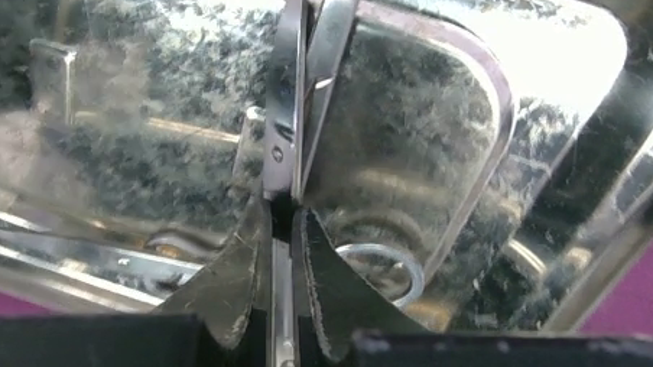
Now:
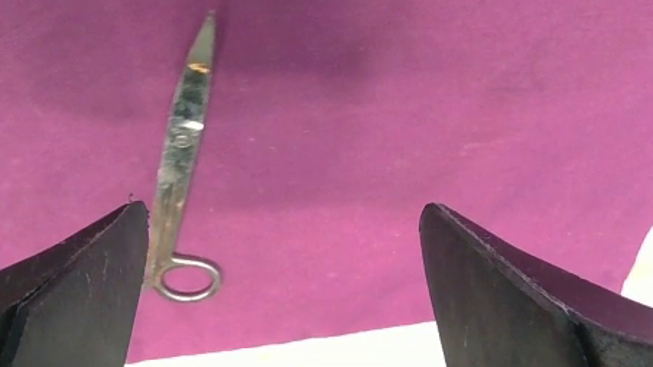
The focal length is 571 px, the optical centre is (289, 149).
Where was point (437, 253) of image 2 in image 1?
on the gripper
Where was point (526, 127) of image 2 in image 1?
out of view
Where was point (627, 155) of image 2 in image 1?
out of view
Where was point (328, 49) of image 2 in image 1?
out of view
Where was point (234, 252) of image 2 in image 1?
out of view
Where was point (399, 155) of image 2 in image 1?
out of view
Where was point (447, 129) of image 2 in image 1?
out of view
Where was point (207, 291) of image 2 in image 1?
out of view
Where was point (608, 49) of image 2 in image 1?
out of view
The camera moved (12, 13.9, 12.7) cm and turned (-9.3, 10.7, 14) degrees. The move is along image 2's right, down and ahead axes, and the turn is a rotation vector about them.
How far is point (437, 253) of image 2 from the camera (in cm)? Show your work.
Same point in image 1: it moves with the camera, so can't triangulate
Depth ≈ 13.5 cm
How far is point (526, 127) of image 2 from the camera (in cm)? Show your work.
Same point in image 1: out of view, so can't triangulate
Depth ≈ 18.7 cm
